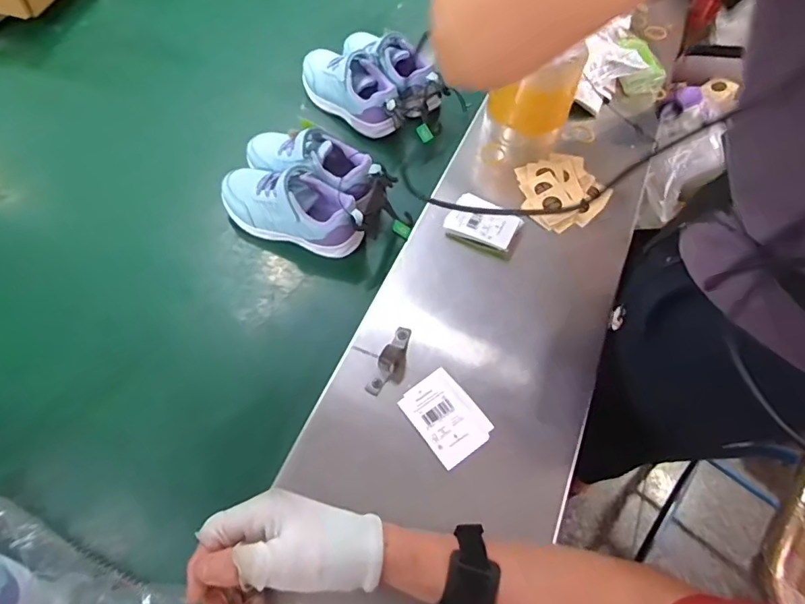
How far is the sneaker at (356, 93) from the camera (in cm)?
70.0
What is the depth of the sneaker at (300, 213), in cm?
60.4
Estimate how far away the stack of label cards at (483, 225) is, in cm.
59.4
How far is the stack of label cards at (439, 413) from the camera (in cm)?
48.1
